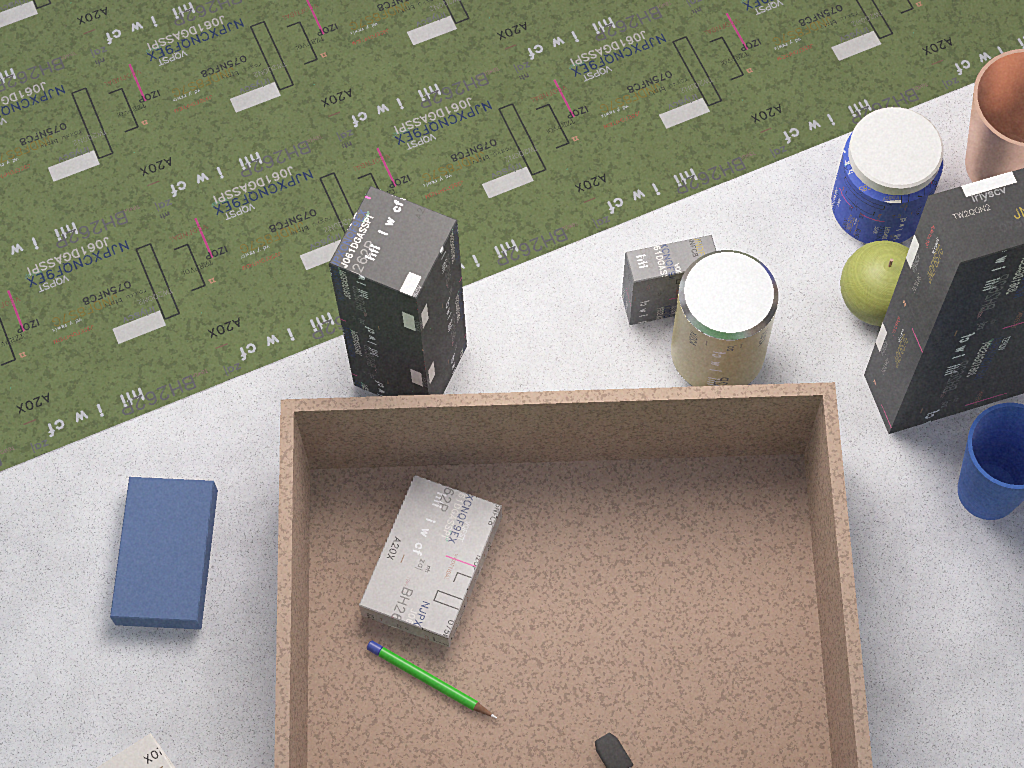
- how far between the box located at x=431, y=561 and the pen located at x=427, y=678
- Somewhere around 0.09 meters.
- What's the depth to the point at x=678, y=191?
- Close to 2.47 meters.
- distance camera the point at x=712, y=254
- It's 1.55 meters away.
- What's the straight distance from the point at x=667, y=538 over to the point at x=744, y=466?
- Around 0.08 meters, point to point.
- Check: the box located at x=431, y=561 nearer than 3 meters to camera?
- Yep.
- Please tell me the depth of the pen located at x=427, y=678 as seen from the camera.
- Approximately 1.53 meters.
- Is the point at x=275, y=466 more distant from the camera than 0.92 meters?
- Yep.
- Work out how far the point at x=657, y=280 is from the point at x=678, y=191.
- Close to 0.91 meters.
